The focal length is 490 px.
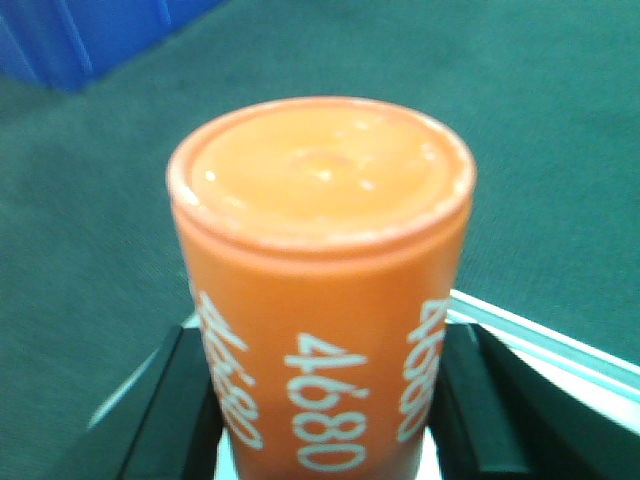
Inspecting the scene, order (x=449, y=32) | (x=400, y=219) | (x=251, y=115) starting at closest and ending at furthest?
(x=400, y=219) → (x=251, y=115) → (x=449, y=32)

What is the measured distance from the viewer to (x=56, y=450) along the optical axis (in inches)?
8.13

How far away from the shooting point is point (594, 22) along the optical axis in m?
0.479

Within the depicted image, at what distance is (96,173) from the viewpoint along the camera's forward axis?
0.349 metres

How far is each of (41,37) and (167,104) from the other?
10.0 cm

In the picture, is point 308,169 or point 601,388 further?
point 601,388

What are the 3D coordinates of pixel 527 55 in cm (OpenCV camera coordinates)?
(18.4, -14.9, 44.0)

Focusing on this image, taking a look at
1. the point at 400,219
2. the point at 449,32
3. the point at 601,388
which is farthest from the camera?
the point at 449,32

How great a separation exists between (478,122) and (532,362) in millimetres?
199

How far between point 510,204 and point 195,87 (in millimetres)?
282

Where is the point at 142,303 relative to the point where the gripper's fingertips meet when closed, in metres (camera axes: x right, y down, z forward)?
(-0.093, 0.012, 0.140)

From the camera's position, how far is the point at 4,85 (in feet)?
1.458

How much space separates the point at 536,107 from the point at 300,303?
37.2cm

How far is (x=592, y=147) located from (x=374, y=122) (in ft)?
1.034

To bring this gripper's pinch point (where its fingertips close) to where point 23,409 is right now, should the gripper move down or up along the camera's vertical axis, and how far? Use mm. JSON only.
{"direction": "down", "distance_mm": 53}

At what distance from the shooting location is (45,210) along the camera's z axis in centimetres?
32.3

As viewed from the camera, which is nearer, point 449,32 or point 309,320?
point 309,320

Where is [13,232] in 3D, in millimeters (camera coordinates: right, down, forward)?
(-190, 6, 308)

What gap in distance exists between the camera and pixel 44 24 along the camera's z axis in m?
0.371

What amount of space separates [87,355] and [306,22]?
0.416 meters

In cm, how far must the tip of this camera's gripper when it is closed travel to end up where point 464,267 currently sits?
16.8

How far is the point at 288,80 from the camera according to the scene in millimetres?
436

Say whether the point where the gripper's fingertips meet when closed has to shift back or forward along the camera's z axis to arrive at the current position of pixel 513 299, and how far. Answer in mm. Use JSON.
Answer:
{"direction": "forward", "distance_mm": 133}

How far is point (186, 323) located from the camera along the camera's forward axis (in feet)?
0.799

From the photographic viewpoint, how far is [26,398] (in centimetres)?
22.5

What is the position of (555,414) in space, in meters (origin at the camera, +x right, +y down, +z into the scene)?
(0.034, 0.027, 0.071)

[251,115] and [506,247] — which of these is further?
[506,247]
